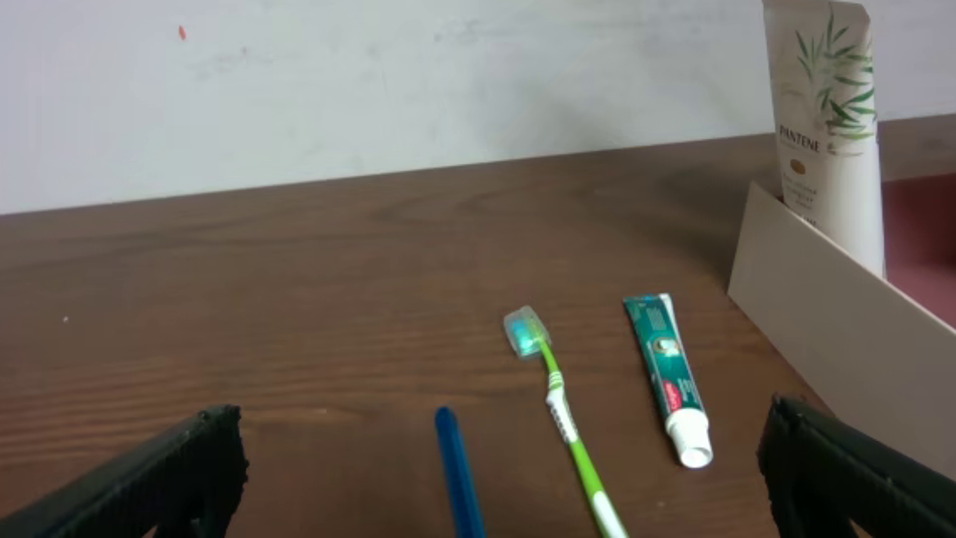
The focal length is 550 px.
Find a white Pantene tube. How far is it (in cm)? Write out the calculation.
Pixel: (819, 51)
Endpoints: (777, 139), (877, 130)
Apparent span = sqrt((877 - 777)^2 + (139 - 130)^2) = 100 px
True span ≈ 5.3 cm
Depth = focal length * true span / apparent span = 550 * 5.3 / 100 = 29.1 cm
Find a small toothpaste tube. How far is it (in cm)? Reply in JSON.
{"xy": [652, 317], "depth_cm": 35.6}
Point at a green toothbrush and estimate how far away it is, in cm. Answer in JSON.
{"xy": [526, 331], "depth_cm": 36.3}
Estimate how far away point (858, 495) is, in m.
0.071
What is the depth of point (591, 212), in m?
0.521
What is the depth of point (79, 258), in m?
0.497
